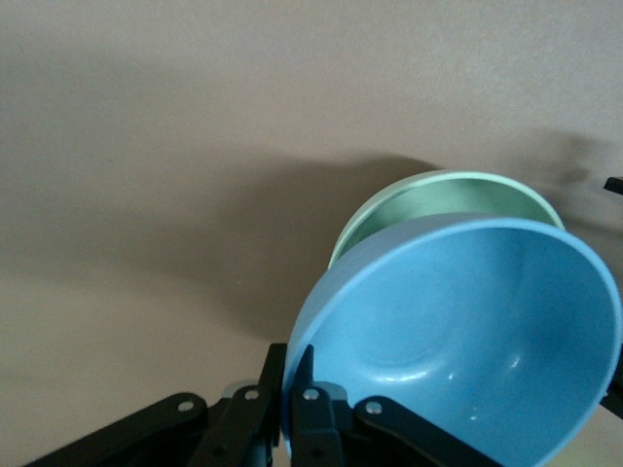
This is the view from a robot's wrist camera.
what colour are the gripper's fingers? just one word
black
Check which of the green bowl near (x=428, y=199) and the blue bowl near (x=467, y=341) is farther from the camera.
the green bowl
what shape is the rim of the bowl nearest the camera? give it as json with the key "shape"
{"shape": "round"}
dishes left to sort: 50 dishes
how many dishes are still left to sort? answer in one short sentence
there are 50 dishes left to sort.
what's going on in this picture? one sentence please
a black robot gripper is at the rim of a blue bowl, with a pale green bowl behind it, over a plain light surface.
